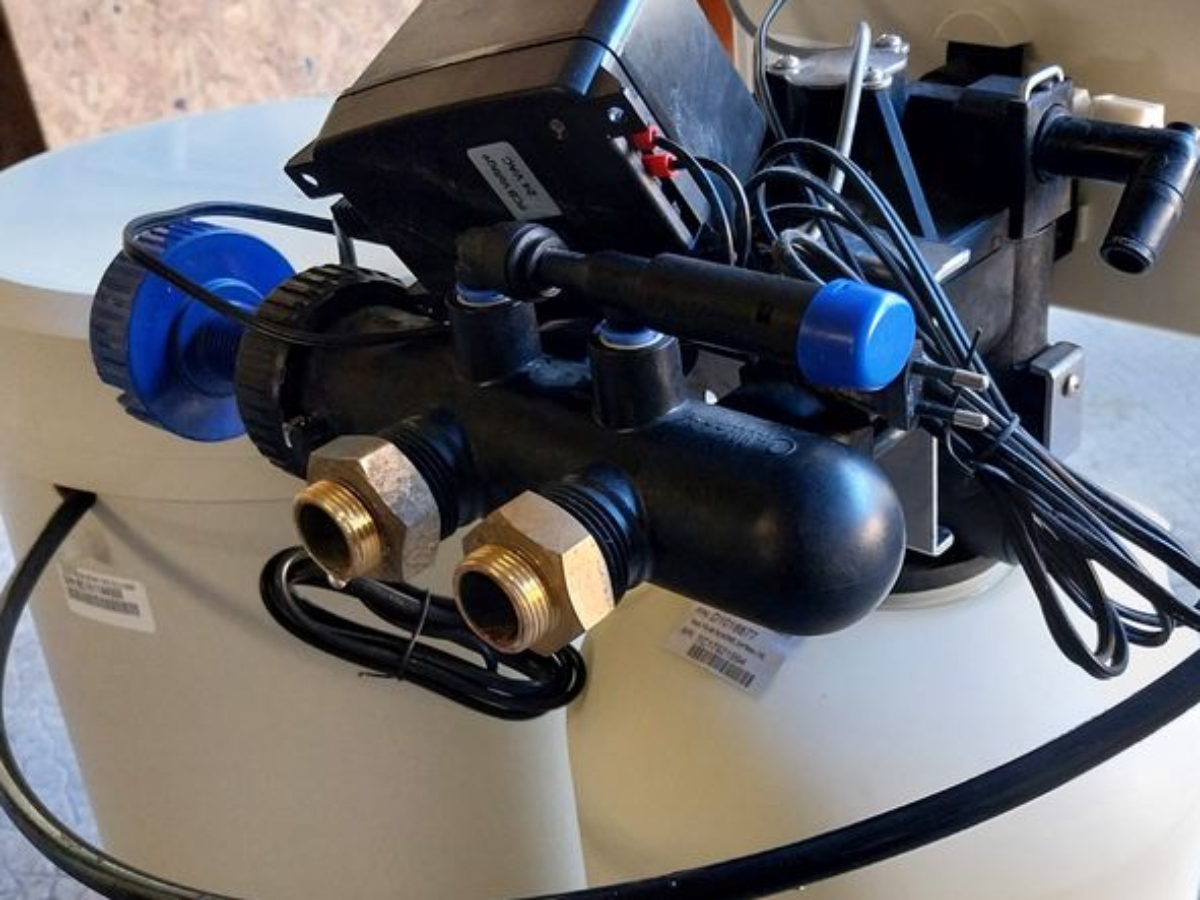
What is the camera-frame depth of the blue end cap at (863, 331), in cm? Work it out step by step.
Edge pixels: (796, 338), (916, 338)
Real span parallel to the image plane ≈ 2.9 cm
Apparent span = 916 − 796 = 120 px
Focal length ≈ 1520 px
Distance = focal length × real span / apparent span = 1520 × 2.9 / 120 = 36.7 cm
